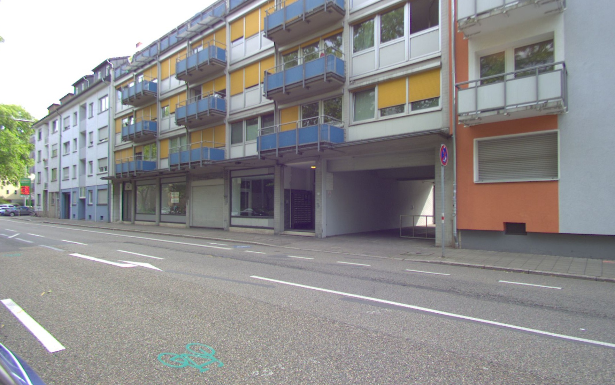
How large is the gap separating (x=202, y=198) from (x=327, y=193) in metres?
9.24

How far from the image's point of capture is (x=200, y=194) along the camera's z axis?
2126cm

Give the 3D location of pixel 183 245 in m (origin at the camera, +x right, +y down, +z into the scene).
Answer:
(-4.97, 2.08, 13.76)

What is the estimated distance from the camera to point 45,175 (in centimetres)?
4473

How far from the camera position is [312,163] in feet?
52.5

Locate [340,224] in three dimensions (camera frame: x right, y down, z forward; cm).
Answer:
(156, 148, 1632)

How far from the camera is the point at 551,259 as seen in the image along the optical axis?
30.9 feet

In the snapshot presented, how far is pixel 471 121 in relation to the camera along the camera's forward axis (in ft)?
35.5

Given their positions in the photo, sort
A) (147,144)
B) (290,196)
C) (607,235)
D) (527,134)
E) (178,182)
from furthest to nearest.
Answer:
1. (147,144)
2. (178,182)
3. (290,196)
4. (527,134)
5. (607,235)

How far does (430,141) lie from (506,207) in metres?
3.16

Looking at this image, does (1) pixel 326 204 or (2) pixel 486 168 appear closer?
(2) pixel 486 168

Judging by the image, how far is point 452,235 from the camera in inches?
456

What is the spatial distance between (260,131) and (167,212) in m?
12.8

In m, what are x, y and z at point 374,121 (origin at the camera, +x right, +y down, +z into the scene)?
(2.57, -2.65, 13.59)

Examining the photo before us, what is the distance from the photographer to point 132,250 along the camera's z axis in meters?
12.2

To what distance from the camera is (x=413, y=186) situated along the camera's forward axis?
22858 millimetres

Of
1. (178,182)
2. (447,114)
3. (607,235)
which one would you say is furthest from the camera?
(178,182)

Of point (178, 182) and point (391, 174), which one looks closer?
point (391, 174)

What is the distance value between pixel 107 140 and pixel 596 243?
33.5 metres

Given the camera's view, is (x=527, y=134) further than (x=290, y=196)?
No

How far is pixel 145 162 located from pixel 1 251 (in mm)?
13109

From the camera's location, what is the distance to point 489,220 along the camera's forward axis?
10778 mm

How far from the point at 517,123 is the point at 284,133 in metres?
8.35
